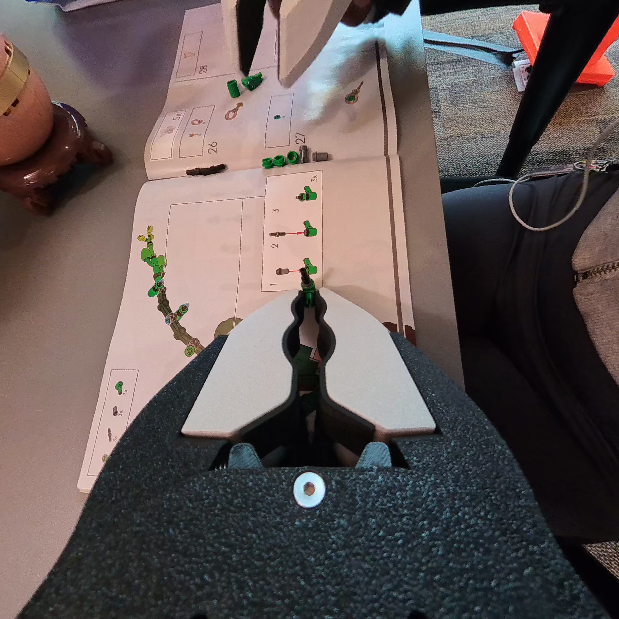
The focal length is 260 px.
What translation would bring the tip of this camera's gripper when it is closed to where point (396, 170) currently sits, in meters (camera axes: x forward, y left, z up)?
(0.016, -0.054, 0.077)

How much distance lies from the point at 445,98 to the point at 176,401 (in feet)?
4.592

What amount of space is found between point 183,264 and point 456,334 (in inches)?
6.46

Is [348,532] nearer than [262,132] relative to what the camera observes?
Yes

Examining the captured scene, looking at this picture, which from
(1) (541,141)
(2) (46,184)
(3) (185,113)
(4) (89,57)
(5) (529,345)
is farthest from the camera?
(1) (541,141)

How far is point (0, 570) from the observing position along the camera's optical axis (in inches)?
5.18

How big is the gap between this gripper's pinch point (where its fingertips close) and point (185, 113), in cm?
18.5

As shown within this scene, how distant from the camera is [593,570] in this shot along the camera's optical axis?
27.4 cm

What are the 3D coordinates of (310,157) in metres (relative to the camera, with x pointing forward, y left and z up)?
(0.175, -0.001, 0.102)

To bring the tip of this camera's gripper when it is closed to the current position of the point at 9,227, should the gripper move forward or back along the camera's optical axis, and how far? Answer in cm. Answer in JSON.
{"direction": "forward", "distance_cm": 5.5}

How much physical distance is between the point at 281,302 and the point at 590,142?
1353mm

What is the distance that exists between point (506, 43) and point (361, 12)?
1.493m

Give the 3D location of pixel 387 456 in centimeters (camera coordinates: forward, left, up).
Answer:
(5.8, -1.7, -3.3)

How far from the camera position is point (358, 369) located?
8.0cm

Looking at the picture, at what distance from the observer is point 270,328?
3.89 inches

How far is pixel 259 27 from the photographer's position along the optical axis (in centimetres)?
12.2

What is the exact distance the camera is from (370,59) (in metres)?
0.190

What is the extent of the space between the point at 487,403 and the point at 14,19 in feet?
2.082

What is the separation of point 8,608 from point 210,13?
43.3 cm

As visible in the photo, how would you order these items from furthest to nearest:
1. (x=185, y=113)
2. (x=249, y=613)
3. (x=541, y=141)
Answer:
(x=541, y=141) > (x=185, y=113) > (x=249, y=613)

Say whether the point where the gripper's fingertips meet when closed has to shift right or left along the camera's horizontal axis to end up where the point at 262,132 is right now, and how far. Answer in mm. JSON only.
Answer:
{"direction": "left", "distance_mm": 34}

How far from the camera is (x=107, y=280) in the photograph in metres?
0.172

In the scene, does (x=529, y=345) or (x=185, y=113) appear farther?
(x=529, y=345)

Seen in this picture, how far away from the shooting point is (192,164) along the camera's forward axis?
18.7 cm

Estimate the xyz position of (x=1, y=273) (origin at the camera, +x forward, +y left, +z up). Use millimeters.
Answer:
(187, 222, 26)

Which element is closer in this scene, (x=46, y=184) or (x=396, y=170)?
(x=396, y=170)

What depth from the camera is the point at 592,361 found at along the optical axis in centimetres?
18.4
